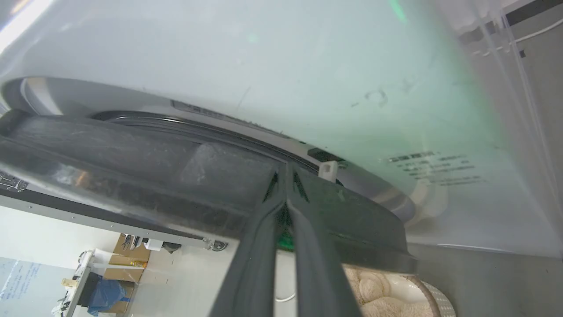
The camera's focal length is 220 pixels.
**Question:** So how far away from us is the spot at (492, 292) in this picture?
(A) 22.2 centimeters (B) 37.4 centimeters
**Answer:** B

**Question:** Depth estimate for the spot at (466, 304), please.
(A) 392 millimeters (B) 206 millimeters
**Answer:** A

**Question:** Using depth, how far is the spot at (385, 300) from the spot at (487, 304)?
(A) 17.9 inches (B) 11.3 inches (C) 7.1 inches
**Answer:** C

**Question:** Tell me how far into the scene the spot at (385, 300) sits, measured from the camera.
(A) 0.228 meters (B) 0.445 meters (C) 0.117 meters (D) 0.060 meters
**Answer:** B

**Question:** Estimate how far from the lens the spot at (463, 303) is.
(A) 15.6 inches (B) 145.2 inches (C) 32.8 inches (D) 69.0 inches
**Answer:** A

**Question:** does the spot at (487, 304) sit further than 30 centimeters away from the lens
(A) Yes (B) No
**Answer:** A

